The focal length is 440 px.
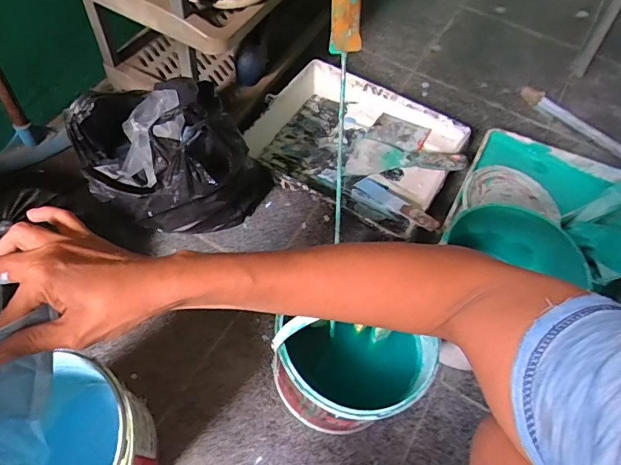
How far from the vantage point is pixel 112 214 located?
0.674 m

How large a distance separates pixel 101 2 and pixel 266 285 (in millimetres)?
578

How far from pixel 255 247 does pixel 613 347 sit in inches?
22.33

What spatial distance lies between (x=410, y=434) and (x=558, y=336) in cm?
44.2

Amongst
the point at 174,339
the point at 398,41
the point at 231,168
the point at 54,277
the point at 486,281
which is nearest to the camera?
the point at 54,277

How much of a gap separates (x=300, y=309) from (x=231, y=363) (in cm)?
37.5

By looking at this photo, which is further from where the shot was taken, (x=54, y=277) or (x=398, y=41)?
(x=398, y=41)

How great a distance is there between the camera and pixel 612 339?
0.739ft

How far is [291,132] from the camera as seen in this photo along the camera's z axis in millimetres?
867

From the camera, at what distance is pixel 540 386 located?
22.8 centimetres

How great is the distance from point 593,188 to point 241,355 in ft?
2.271

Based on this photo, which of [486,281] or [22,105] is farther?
[22,105]

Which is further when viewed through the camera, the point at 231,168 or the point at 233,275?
the point at 231,168

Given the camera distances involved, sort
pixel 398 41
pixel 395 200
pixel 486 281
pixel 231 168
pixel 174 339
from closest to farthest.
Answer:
pixel 486 281 → pixel 231 168 → pixel 174 339 → pixel 395 200 → pixel 398 41

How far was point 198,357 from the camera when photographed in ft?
2.117

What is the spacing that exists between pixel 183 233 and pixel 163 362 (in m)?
0.211

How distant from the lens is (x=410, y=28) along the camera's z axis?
1.107 meters

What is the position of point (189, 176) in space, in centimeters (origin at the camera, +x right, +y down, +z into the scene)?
(-15.9, -7.4, 56.1)

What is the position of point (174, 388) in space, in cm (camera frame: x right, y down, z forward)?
(-19.5, 22.4, 61.0)

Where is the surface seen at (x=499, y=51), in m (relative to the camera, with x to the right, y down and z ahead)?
(0.420, -0.407, 1.014)

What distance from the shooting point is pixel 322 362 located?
0.588 meters

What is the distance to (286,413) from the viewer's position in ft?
2.000

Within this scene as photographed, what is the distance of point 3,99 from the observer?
25.82 inches
